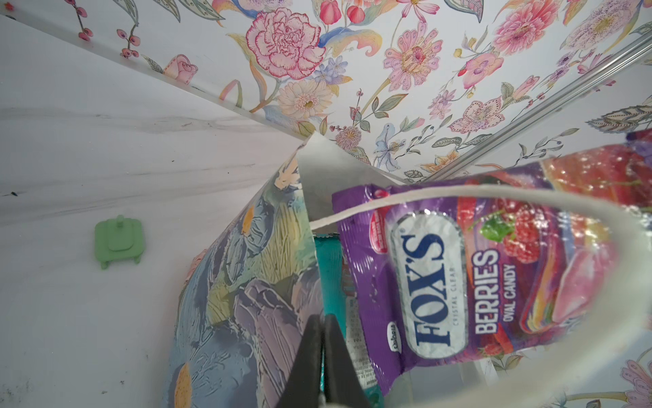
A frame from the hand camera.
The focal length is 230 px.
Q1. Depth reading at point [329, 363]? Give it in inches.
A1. approximately 2.7 inches

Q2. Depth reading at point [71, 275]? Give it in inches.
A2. approximately 9.6 inches

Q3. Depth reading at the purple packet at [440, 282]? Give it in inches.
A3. approximately 4.9 inches

